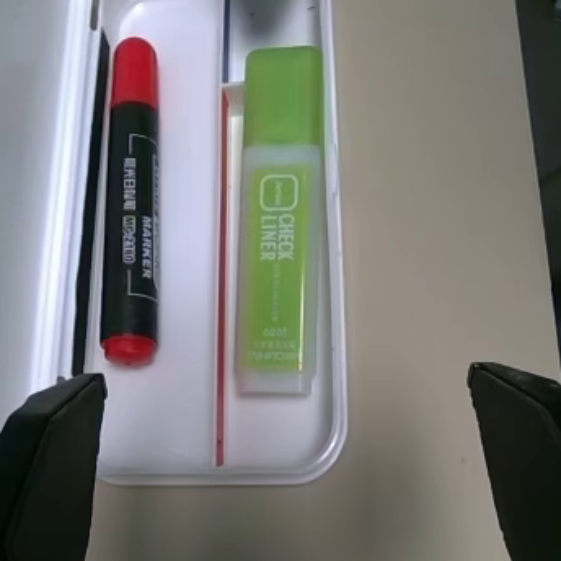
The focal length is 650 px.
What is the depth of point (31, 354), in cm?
19.9
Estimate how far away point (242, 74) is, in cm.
24.0
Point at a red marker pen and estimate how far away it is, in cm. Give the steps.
Position in the image: (129, 266)
Edges: (106, 200), (156, 202)
Span in the image = √((156 - 106)² + (202 - 200)²) = 50 px
Actual span ≈ 1.7 cm
Distance = focal length × actual span / span in the image = 650 × 1.7 / 50 = 22.1 cm
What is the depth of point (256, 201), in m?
0.203
